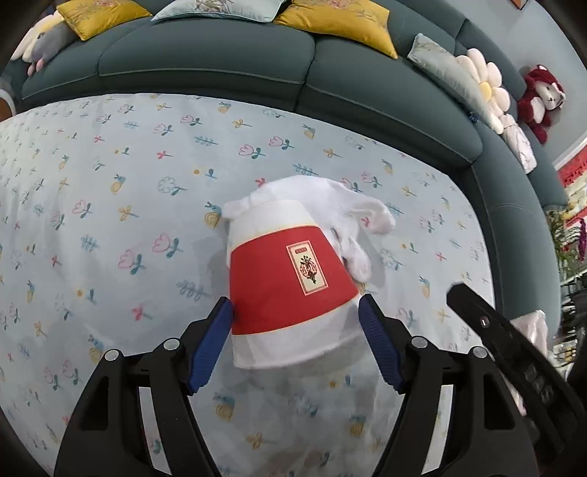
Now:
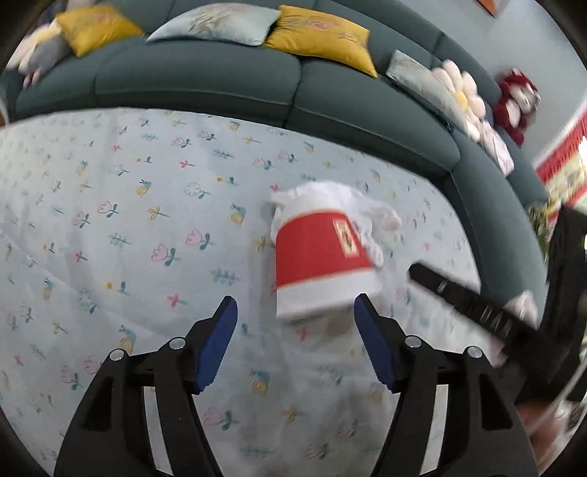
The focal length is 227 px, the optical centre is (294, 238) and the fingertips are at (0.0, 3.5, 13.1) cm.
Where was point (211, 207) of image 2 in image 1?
[183, 205]
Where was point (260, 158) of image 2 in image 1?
[248, 145]
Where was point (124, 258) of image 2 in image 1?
[93, 263]
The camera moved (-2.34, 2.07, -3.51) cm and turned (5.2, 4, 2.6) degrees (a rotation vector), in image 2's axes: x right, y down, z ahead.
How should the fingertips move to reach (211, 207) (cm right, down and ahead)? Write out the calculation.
In image 1: (183, 205)
Lens distortion: too large to triangulate
Depth ≈ 18.8 cm
Right of the camera ≈ -7.3 cm
Down from the camera ≈ -2.8 cm
Offset = (right, down, depth) - fingertips = (-7.3, -2.8, 18.8) - (0.0, 3.5, 13.1) = (-7.3, -6.3, 5.7) cm
Between the fingers? no
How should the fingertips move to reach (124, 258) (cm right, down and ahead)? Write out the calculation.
In image 1: (93, 263)
Lens distortion: too large to triangulate
Depth ≈ 14.1 cm
Right of the camera ≈ -13.4 cm
Down from the camera ≈ 1.5 cm
Offset = (right, down, depth) - fingertips = (-13.4, 1.5, 14.1) - (0.0, 3.5, 13.1) = (-13.4, -2.0, 1.0) cm
Between the fingers? no
